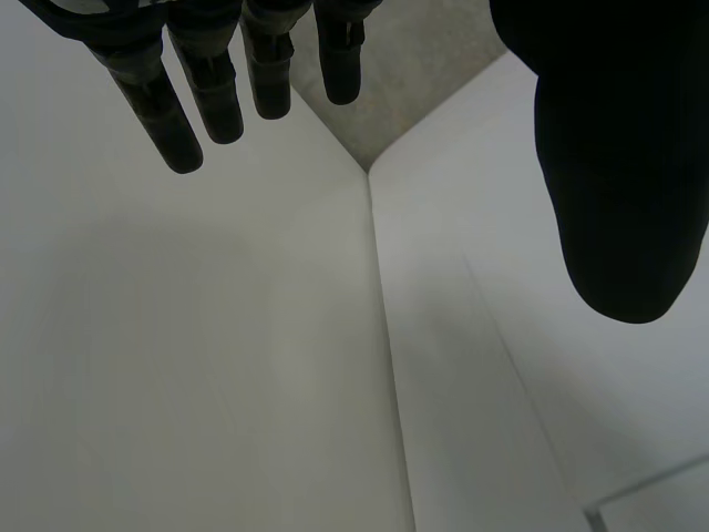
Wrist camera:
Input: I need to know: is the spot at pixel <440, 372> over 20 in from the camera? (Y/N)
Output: N
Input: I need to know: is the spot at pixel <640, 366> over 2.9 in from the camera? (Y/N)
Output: Y
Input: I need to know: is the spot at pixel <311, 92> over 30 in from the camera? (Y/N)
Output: N
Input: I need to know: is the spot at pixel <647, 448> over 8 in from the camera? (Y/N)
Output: N
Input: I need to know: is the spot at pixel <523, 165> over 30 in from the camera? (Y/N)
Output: N
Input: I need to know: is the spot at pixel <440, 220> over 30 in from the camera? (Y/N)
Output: N
